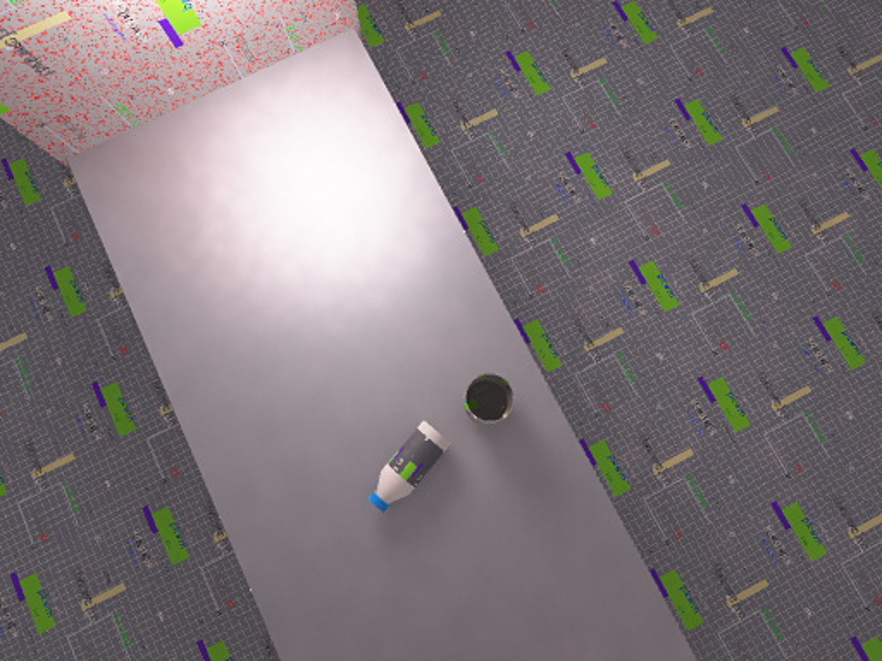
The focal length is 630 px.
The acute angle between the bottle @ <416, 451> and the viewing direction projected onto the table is 43°.
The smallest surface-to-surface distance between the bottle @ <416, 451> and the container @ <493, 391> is 0.048m.
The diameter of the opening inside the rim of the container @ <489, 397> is 0.066m.
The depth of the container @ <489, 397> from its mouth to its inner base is 0.086m.
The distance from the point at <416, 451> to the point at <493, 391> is 0.157m.
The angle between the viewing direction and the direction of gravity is 11°.
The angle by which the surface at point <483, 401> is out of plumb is 90°.
